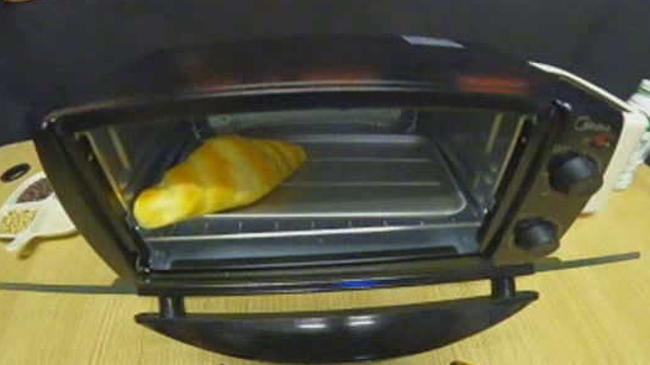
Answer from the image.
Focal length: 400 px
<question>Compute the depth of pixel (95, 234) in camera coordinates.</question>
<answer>24.9 centimeters.</answer>
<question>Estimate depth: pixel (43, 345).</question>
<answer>25.9 centimeters.</answer>
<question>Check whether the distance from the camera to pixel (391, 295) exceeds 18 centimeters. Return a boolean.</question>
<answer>True</answer>
